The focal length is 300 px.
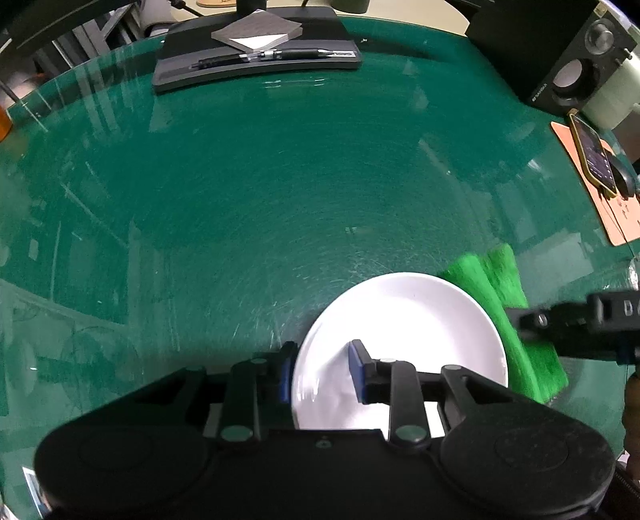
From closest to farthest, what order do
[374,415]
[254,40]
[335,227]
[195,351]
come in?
[374,415] → [195,351] → [335,227] → [254,40]

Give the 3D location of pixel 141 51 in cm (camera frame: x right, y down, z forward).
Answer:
(-25.5, -30.9, 26.5)

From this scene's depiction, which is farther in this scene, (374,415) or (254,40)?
(254,40)

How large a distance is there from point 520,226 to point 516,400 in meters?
0.236

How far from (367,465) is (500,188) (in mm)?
290

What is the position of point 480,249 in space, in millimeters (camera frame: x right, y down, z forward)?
(130, -20, 224)

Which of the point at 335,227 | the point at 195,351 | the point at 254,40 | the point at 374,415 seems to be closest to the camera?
the point at 374,415

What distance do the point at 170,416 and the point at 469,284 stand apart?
0.168m

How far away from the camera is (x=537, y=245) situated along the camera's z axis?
23.7cm

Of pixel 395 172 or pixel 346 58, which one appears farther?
pixel 346 58

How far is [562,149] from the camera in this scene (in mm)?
302

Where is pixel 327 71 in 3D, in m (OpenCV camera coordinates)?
(0.003, -0.221, 0.271)

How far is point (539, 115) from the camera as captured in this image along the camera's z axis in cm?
32.0

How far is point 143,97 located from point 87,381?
0.282m

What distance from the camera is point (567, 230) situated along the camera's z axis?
9.94 inches

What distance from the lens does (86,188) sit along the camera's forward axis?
0.648 ft

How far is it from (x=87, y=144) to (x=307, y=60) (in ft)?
0.819

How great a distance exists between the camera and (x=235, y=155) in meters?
0.222

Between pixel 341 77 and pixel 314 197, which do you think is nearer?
pixel 314 197

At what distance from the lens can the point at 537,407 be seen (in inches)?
2.27

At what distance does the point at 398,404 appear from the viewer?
0.071m

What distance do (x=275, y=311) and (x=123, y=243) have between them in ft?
0.428

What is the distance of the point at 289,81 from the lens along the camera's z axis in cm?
25.9
